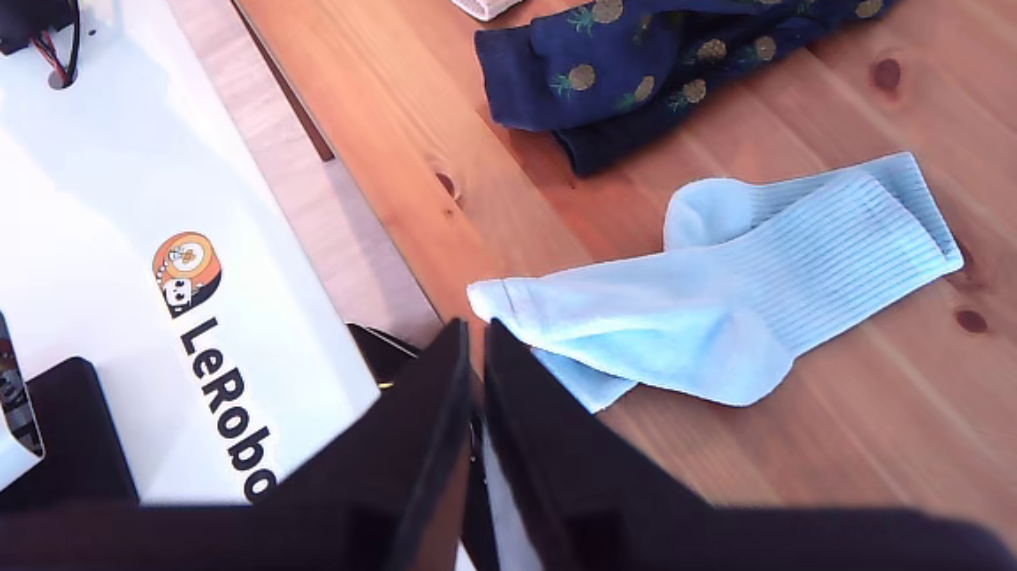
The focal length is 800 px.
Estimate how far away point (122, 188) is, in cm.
48.0
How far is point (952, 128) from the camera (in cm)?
44.8
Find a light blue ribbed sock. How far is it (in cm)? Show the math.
Location: (711, 322)
Endpoints: (679, 200), (767, 391)
Span in pixels = sqrt((767 - 679)**2 + (391 - 200)**2) = 210 px
Real span ~ 10.1 cm
Distance = focal length * real span / span in pixels = 800 * 10.1 / 210 = 38.5 cm
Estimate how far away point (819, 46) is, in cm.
48.4
